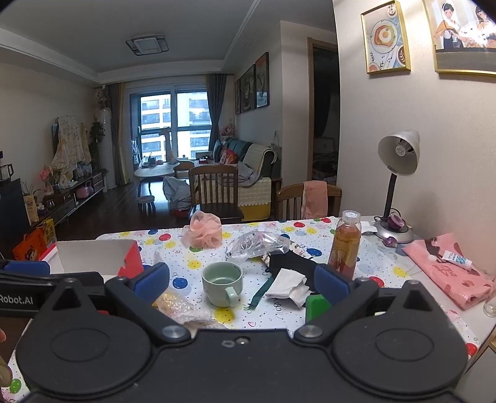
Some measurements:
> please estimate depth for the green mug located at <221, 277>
20.1 in.
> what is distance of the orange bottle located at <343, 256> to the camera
18.9 in.
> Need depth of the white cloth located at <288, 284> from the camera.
19.0 in.
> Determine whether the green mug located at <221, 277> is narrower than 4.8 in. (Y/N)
Y.
